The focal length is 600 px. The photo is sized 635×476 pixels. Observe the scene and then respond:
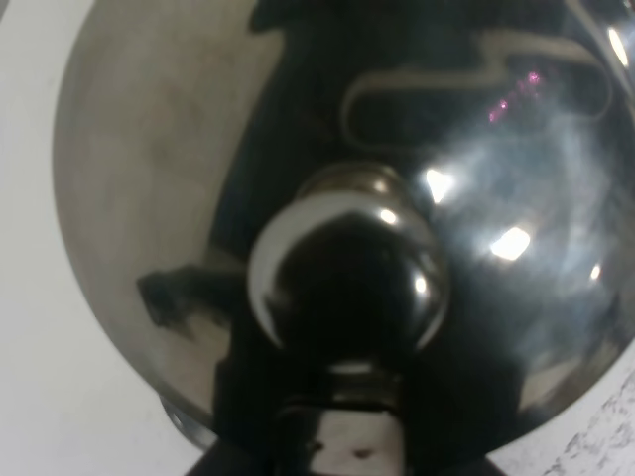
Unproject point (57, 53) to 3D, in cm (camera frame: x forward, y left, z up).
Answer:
(33.7, 14.7, 10.5)

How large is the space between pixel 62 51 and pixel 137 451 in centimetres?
22.9

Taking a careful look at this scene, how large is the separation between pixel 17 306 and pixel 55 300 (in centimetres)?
2.7

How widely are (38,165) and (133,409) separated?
149 mm

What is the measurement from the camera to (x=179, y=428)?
1.105 feet

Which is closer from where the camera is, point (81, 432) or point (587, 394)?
point (587, 394)

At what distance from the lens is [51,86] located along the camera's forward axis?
34.0 cm

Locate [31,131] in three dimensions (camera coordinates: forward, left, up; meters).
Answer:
(0.346, 0.166, 0.063)

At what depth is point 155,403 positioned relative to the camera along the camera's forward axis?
1.113 feet

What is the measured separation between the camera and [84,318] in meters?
0.348

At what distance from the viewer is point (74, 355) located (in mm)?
352

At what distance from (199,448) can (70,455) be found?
0.085 m

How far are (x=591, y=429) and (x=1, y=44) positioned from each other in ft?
1.218

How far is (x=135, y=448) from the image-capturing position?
1.134 ft

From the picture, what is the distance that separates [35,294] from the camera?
0.356 meters

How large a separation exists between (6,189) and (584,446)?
1.106 feet

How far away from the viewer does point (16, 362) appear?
0.364m

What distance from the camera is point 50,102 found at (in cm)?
34.1

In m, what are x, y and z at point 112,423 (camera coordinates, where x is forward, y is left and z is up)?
(0.349, 0.121, -0.105)
